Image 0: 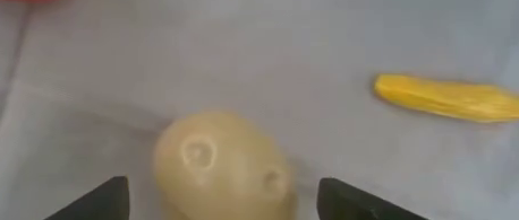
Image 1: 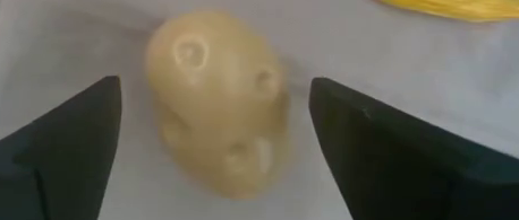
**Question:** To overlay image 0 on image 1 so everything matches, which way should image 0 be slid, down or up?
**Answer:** up

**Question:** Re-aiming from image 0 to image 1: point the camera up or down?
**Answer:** down

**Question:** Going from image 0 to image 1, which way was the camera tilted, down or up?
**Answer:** down

